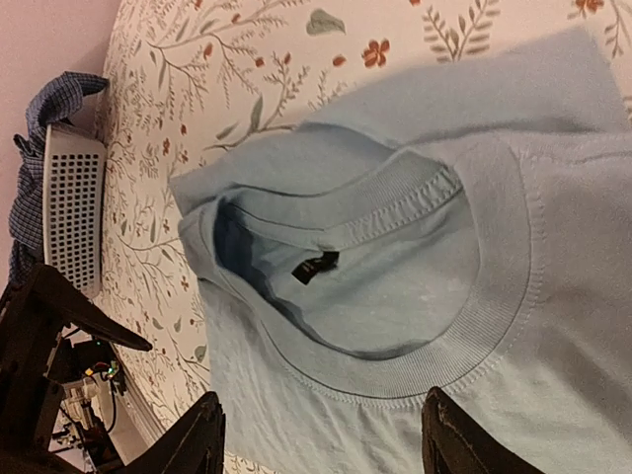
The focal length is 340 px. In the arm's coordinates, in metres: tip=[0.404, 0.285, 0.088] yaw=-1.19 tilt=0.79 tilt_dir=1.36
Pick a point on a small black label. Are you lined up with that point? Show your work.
Small black label: at (310, 267)
Going straight down, the gripper lands at: (396, 358)
Error right in the image ≈ -0.040 m
Error up in the image ≈ 0.037 m
Image right, in the arm's axes = (cos(yaw), sin(yaw)) = (cos(-1.19), sin(-1.19)) = (0.372, -0.928)
Image up, in the arm's axes = (-sin(yaw), cos(yaw)) = (0.928, 0.372)
Move = error right * image right + error up * image up = -0.040 * (0.372, -0.928) + 0.037 * (0.928, 0.372) = (0.019, 0.051) m
Target = tip + move = (0.404, 0.285) + (0.019, 0.051) = (0.423, 0.336) m
Length of the move = sqrt(0.019^2 + 0.051^2) = 0.054 m
Lined up (within 0.02 m)? 0.054 >= 0.02, so no
